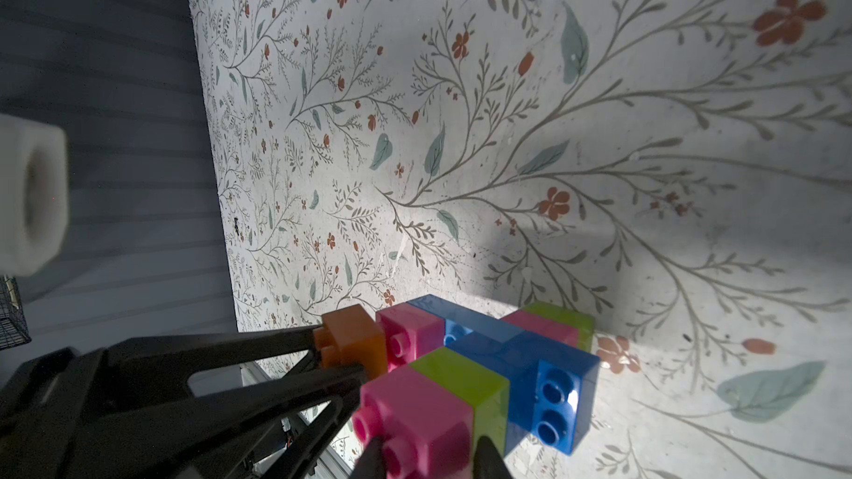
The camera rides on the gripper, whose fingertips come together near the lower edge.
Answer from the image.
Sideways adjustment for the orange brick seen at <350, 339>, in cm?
That's 3.5 cm to the left.
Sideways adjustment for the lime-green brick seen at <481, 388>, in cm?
That's 1.4 cm to the right.
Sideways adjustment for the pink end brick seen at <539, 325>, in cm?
That's 4.8 cm to the right.
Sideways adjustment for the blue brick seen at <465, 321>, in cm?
That's 1.3 cm to the right.
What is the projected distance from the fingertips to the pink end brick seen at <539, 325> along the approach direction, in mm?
Around 60 mm to go.
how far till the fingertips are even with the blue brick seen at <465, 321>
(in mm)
Roughly 59 mm ahead of the tips.
